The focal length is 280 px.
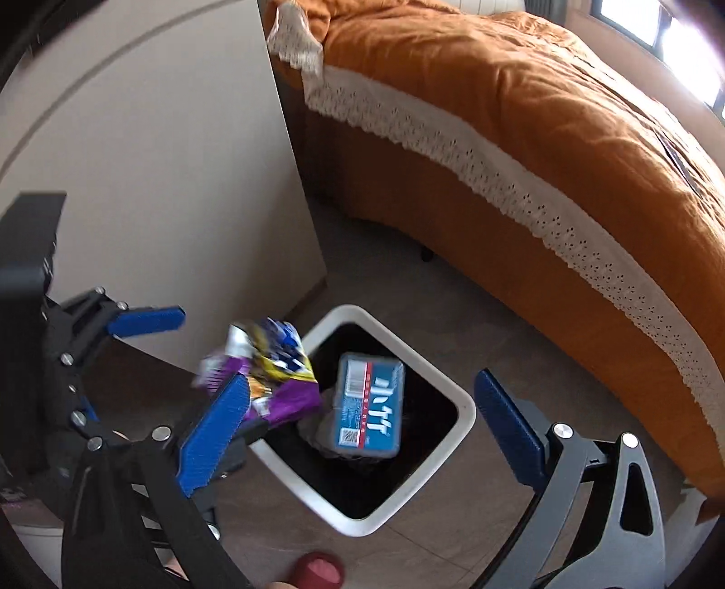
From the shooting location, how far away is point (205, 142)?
0.702 ft

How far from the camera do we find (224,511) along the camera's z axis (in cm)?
44.3

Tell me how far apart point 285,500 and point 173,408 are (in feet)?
1.172

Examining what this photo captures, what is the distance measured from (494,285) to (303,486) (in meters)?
0.454

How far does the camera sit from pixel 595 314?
1.037 feet

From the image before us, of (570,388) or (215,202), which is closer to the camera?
(215,202)

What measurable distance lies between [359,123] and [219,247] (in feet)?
0.906

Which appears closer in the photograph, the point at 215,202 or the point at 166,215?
the point at 166,215

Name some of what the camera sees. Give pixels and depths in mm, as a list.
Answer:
- white square bin (461, 407): 270 mm

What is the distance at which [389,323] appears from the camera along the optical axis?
0.631 meters

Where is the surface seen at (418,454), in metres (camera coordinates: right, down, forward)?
(0.069, 0.190, 0.295)

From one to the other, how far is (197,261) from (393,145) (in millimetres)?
324

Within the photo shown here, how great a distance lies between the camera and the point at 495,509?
422 millimetres

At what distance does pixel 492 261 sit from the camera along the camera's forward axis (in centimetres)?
43.7

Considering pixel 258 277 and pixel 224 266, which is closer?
pixel 224 266

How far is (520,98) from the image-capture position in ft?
0.720

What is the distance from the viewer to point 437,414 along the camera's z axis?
293 millimetres

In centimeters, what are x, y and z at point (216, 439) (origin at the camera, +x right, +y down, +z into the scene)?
(-4.7, 4.6, 7.3)
